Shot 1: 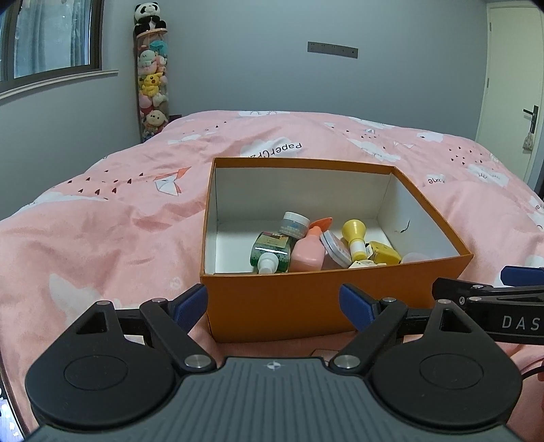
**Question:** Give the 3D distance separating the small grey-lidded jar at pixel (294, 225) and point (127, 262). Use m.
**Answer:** 0.230 metres

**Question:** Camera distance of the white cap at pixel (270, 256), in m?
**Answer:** 0.284 metres

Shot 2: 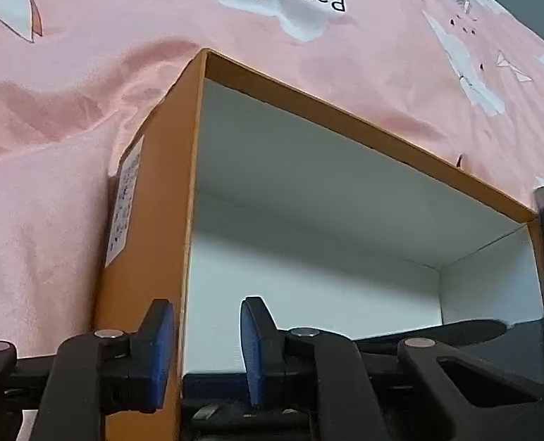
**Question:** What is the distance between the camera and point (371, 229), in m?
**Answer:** 0.388 metres

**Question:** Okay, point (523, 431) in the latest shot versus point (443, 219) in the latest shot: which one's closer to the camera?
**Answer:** point (523, 431) in the latest shot

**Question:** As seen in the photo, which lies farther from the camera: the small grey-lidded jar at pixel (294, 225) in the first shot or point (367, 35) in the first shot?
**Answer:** point (367, 35) in the first shot

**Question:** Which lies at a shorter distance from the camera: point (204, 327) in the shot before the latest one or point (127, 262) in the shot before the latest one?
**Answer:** point (204, 327) in the shot before the latest one

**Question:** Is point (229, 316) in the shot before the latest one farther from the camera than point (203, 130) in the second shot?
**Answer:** no

